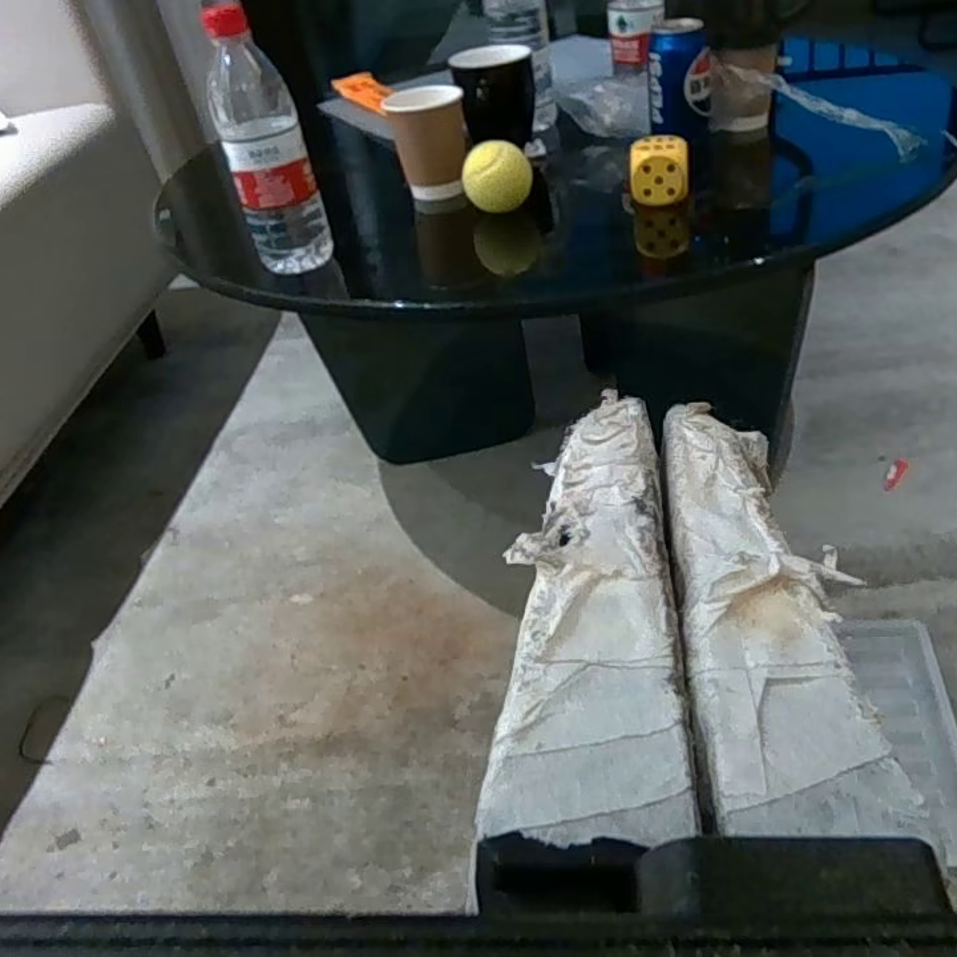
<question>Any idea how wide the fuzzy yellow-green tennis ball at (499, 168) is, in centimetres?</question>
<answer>6.4 cm</answer>
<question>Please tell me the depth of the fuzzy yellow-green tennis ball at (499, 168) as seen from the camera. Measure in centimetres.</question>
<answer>77.8 cm</answer>
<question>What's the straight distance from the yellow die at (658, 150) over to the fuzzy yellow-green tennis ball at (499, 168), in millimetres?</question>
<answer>145 mm</answer>
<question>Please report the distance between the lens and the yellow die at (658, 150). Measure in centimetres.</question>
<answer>76.8 cm</answer>
